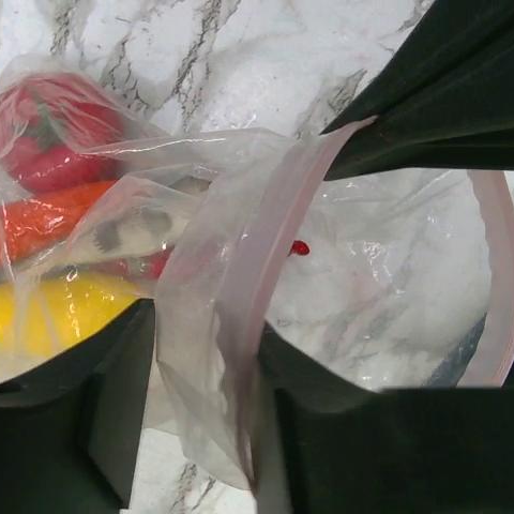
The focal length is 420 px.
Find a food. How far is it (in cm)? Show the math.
Location: (21, 227)
Edges: (28, 199), (44, 247)
Size in pixels = √((44 − 28)² + (247 − 199)²) = 51 px
Real size ≈ 3.0 cm
Distance = focal length × real size / size in pixels = 420 × 3.0 / 51 = 24.7 cm
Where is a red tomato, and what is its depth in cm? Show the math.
Location: (53, 117)
Edges: (44, 73), (67, 187)
Size in pixels = √((67 − 44)² + (187 − 73)²) = 116 px
Real size ≈ 6.9 cm
Distance = focal length × real size / size in pixels = 420 × 6.9 / 116 = 25.0 cm
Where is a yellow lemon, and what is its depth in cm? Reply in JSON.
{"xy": [39, 323], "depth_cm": 25.8}
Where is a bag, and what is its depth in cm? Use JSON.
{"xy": [399, 302], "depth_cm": 33.5}
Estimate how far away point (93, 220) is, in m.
0.246
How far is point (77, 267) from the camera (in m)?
0.253
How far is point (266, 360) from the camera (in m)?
0.093
